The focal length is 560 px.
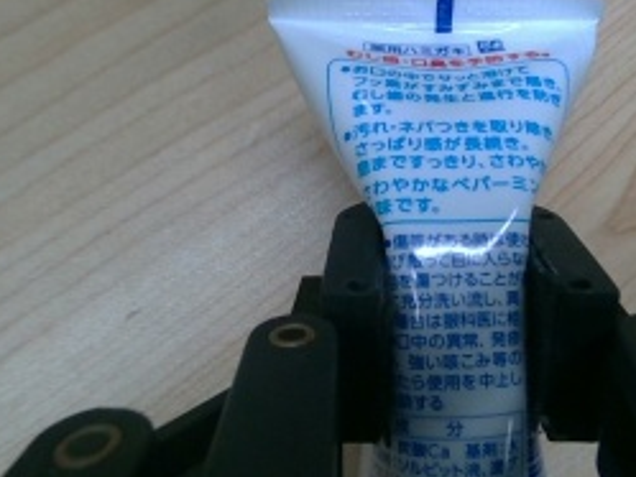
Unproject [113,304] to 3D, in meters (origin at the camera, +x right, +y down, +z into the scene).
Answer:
(-0.045, 0.015, 0.131)

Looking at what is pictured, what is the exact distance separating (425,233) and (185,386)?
7.1 centimetres

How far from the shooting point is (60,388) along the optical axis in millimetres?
129

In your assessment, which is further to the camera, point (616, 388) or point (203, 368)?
point (203, 368)

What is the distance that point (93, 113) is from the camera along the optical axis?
136mm

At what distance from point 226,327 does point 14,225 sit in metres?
0.053

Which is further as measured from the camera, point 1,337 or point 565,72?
point 1,337

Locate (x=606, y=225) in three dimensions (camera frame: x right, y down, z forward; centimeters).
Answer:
(7.0, -0.3, 12.7)

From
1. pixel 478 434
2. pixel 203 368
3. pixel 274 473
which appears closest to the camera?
pixel 274 473

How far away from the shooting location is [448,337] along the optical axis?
3.18 inches

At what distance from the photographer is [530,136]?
3.36 inches

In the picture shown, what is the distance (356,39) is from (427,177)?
2.7 cm

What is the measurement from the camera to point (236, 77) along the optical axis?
13.5cm

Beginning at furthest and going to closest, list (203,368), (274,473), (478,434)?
(203,368) > (478,434) > (274,473)

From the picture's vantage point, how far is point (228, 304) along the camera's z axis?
129 mm

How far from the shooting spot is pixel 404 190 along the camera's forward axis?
0.283ft

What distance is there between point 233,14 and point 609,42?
0.311 ft

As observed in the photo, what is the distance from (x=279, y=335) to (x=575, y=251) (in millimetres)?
46

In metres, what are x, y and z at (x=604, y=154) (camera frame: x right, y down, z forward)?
(0.071, -0.021, 0.129)

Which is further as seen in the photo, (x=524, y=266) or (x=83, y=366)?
(x=83, y=366)

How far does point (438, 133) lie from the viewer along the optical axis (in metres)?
0.087

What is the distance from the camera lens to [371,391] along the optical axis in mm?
78

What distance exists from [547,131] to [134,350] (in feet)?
0.323
